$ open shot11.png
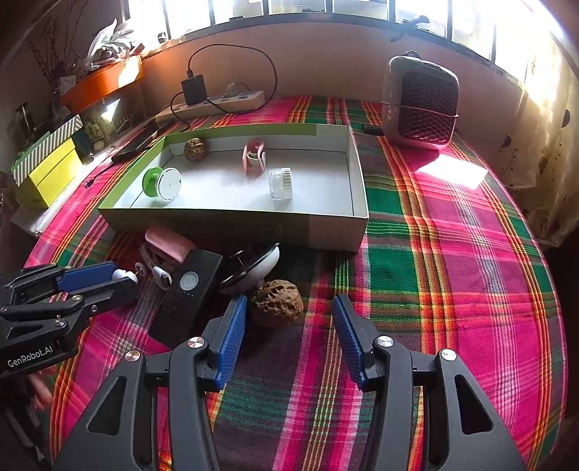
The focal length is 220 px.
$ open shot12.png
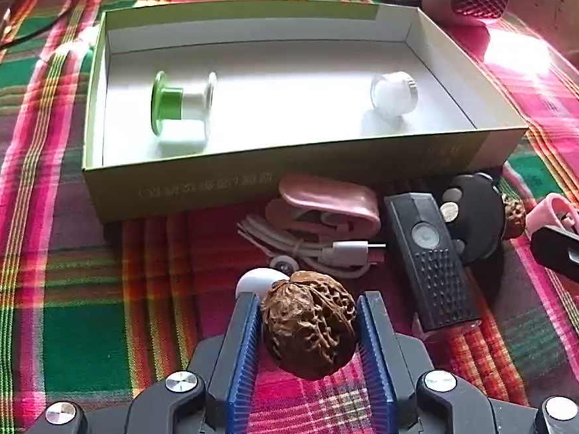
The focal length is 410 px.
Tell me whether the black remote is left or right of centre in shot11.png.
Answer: Left.
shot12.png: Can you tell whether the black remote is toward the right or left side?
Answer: Right.
